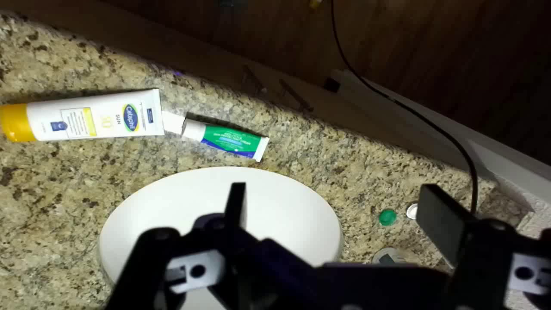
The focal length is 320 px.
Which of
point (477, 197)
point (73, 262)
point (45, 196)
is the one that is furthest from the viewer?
point (477, 197)

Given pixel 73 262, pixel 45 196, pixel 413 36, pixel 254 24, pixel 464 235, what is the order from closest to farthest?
pixel 464 235, pixel 45 196, pixel 73 262, pixel 254 24, pixel 413 36

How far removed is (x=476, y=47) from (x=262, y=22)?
3.263 ft

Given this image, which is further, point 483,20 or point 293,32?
point 483,20

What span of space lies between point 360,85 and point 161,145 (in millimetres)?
876

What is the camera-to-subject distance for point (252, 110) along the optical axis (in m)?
0.420

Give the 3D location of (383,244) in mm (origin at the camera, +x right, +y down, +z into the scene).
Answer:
(208, 169, 608)

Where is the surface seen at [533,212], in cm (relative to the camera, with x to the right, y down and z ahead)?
(43.6, 9.5, 53.4)

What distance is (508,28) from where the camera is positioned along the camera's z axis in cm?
142.9

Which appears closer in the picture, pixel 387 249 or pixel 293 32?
pixel 387 249

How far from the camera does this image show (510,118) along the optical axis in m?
1.667

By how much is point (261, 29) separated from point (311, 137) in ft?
2.735

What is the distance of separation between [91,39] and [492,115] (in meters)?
1.843

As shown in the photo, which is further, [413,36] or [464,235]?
[413,36]

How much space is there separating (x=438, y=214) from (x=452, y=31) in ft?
4.991

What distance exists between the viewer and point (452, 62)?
143.4 cm

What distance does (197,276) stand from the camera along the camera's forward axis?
0.376ft

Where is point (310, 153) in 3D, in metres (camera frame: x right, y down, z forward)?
(0.053, -0.004, 0.473)

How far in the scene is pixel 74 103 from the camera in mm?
349

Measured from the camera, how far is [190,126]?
39.0cm

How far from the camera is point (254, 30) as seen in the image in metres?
1.158

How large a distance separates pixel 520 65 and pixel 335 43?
3.236 ft

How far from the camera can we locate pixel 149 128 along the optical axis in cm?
39.3
